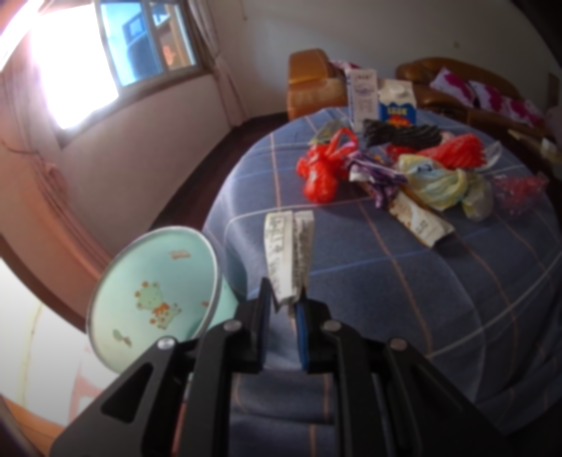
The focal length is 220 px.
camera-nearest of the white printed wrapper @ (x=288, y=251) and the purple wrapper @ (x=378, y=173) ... the white printed wrapper
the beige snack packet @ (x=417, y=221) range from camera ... 17.7 centimetres
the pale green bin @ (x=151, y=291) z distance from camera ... 32.2 centimetres
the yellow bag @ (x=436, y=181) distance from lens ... 18.8 centimetres
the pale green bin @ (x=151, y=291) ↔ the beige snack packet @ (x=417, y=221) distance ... 40.3 centimetres
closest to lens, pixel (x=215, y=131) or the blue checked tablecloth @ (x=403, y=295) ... the blue checked tablecloth @ (x=403, y=295)
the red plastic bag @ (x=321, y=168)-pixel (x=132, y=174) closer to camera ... the red plastic bag @ (x=321, y=168)
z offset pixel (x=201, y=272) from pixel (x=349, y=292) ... 18.3 centimetres
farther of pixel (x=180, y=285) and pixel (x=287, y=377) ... pixel (x=180, y=285)
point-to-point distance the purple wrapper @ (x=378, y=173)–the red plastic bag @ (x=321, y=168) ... 5.9 centimetres
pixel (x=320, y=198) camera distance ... 22.2 centimetres
